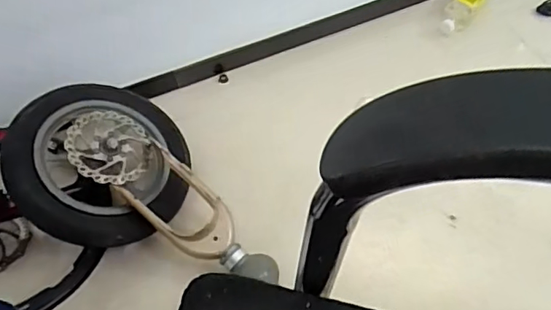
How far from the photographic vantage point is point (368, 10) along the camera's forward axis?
116.2 centimetres

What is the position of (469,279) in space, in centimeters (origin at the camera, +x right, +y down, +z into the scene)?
(34.6, 22.1, 93.5)

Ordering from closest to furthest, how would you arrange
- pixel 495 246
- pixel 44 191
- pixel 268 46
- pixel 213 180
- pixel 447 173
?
pixel 447 173 < pixel 44 191 < pixel 495 246 < pixel 213 180 < pixel 268 46

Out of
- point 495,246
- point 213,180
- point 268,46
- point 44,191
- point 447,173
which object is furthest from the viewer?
point 268,46

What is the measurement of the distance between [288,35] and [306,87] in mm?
123

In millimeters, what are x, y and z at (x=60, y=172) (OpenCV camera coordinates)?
(-366, 28, 933)

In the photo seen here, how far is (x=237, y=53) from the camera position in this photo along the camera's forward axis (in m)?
1.110

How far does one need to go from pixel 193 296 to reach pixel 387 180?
0.214 metres

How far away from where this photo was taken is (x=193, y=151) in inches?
40.89

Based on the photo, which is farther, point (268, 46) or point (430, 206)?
point (268, 46)

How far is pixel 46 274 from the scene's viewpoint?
0.916 m

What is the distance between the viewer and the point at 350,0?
112.9 cm

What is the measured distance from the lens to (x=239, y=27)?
1079 millimetres

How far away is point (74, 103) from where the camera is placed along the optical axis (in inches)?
35.35

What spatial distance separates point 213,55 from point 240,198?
30.5 cm

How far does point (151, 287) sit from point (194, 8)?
1.589ft

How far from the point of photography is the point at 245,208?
1.009m

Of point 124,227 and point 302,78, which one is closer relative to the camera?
point 124,227

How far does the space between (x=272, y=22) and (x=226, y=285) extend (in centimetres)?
80.8

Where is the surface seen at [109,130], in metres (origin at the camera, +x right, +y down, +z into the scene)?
(-0.269, -0.041, 0.878)

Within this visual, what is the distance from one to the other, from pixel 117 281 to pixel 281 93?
0.509m

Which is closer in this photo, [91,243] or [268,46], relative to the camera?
[91,243]

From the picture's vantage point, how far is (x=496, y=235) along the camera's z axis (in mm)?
893
